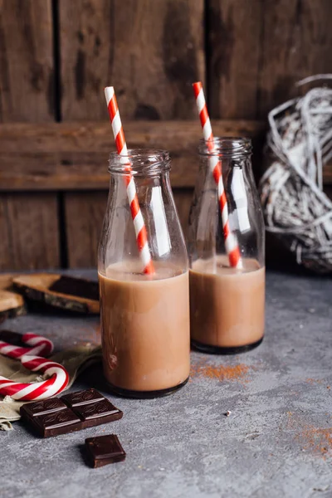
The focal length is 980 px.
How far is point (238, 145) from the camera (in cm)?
78.6
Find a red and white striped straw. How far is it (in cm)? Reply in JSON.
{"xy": [217, 178], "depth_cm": 78.9}
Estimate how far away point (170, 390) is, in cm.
73.6
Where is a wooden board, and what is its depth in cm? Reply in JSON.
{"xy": [51, 297], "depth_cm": 89.9}
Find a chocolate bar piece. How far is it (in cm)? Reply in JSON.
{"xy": [69, 412], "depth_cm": 69.4}
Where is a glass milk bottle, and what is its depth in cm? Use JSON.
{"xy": [138, 292], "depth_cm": 71.4}
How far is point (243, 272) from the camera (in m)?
0.805
